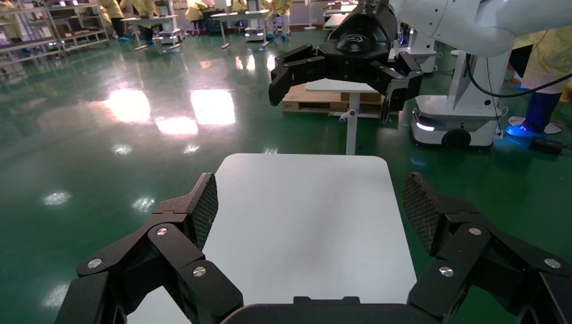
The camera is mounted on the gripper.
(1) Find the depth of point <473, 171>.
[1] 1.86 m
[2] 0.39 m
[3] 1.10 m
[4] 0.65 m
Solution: [1]
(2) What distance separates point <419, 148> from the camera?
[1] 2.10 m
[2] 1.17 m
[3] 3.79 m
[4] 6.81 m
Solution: [1]
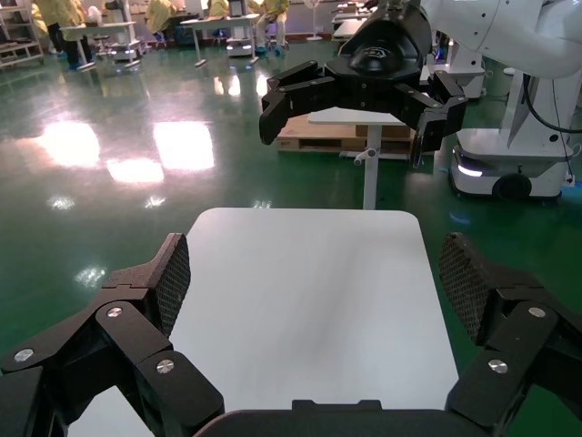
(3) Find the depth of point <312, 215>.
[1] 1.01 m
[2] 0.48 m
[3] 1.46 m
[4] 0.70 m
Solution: [1]
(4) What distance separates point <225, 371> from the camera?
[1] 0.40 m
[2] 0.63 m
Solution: [2]
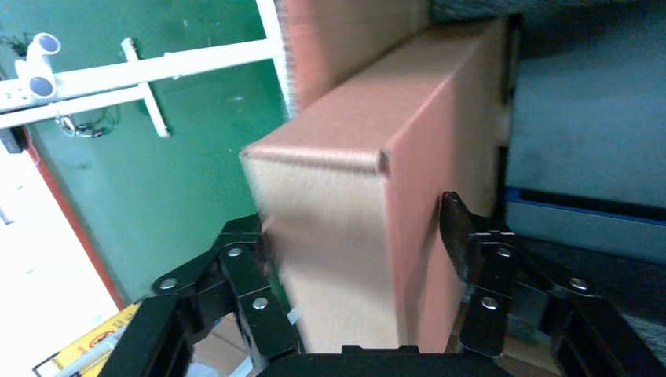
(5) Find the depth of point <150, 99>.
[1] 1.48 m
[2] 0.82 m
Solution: [1]
